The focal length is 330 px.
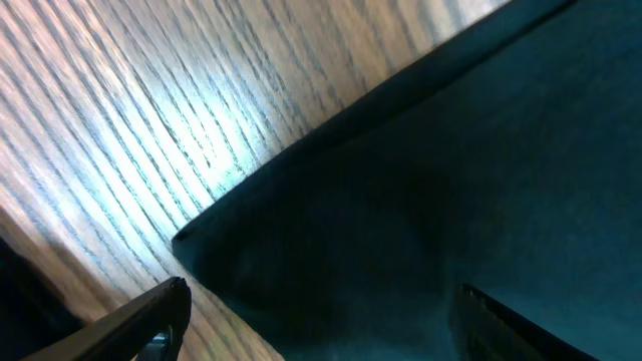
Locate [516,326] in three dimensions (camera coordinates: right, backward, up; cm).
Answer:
(4.1, -6.7, -3.0)

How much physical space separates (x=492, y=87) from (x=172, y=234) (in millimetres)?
111

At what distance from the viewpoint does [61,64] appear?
0.096 m

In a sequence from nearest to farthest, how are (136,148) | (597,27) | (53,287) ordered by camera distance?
(597,27) < (136,148) < (53,287)

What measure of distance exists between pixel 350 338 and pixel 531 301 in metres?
0.063

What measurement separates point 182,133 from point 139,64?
0.023 m

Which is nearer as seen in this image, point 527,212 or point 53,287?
point 527,212

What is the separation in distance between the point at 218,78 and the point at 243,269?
6.4 cm

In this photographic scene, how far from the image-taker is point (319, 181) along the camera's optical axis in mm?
101

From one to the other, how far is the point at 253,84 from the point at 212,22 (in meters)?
0.019

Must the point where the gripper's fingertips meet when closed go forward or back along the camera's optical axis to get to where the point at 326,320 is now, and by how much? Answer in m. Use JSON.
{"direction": "forward", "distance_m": 0.023}

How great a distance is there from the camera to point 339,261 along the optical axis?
110mm

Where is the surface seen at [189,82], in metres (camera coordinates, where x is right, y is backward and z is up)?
(-0.039, -0.095, 0.029)

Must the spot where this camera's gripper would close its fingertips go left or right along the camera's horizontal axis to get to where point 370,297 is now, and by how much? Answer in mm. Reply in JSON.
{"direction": "right", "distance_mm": 18}

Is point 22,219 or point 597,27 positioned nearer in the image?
point 597,27

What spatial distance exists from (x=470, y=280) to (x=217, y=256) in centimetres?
8.7

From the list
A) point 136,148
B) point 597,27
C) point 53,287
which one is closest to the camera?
point 597,27

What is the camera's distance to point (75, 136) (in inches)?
4.13

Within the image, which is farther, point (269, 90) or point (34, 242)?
point (34, 242)

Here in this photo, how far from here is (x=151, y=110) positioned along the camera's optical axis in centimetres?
9.9

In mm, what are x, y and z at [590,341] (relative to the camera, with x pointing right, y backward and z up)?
(93, -112, -55)

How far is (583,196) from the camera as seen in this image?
0.095 m

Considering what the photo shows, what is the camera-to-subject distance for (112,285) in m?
0.123

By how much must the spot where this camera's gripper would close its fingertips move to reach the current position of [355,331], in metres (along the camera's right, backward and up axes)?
(0.013, -0.024, -0.021)

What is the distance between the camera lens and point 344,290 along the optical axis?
0.114 metres

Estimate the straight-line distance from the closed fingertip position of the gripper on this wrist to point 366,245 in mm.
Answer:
23

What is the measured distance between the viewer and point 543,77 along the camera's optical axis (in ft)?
0.279
